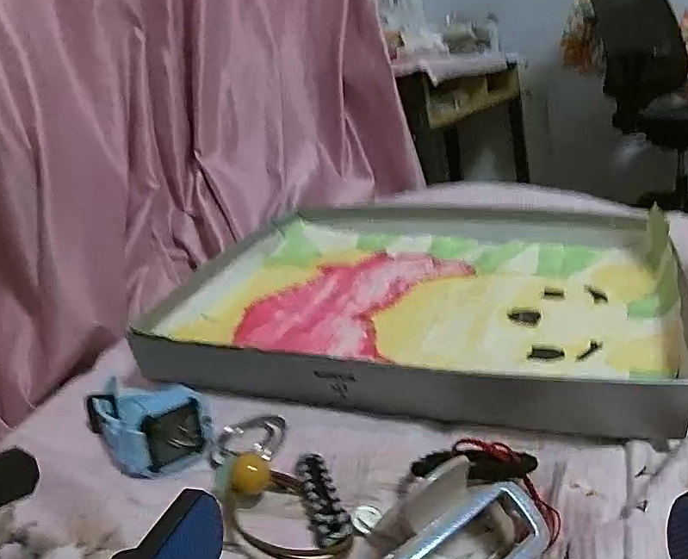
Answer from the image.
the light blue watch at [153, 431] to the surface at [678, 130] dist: 163.6 centimetres
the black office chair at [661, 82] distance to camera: 148.3 centimetres
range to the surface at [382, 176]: 110.2 centimetres
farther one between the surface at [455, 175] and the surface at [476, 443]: the surface at [455, 175]
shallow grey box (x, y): [437, 392]
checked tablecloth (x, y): can't see any checked tablecloth
